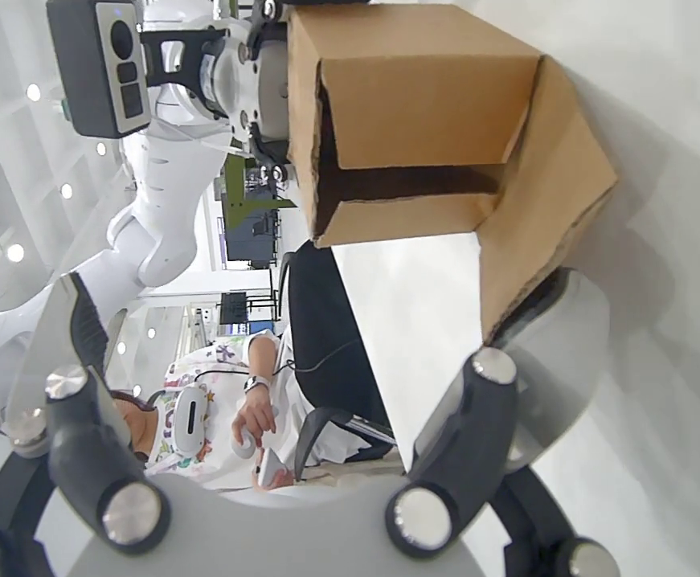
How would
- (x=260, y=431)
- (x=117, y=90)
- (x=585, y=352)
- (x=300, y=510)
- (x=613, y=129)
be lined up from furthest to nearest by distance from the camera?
(x=260, y=431), (x=117, y=90), (x=613, y=129), (x=585, y=352), (x=300, y=510)

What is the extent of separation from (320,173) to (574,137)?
83mm

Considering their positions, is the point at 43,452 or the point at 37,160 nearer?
the point at 43,452

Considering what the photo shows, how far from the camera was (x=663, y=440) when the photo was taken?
109 mm

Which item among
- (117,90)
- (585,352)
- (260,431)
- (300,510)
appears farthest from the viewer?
(260,431)

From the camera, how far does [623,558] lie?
4.97 inches

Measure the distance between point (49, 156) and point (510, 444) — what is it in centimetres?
569.9

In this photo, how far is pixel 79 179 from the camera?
15.220 feet

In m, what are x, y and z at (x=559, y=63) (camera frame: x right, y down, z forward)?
(0.070, -0.074, 0.123)

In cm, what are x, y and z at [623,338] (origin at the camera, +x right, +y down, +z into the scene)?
(7.9, 1.4, 11.8)

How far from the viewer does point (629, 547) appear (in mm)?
123

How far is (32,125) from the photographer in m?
3.821

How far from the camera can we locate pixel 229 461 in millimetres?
873

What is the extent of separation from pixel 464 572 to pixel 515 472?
3.4 cm

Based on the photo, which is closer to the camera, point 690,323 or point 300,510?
point 300,510

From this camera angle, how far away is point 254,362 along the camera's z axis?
92.7 cm

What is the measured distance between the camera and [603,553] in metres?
0.073

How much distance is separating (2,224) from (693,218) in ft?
18.349

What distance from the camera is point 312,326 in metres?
0.759

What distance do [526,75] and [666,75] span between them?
45 millimetres

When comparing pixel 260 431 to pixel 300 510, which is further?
pixel 260 431

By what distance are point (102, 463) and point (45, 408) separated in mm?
24

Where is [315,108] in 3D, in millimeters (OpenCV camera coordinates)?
(-11, -63, 125)
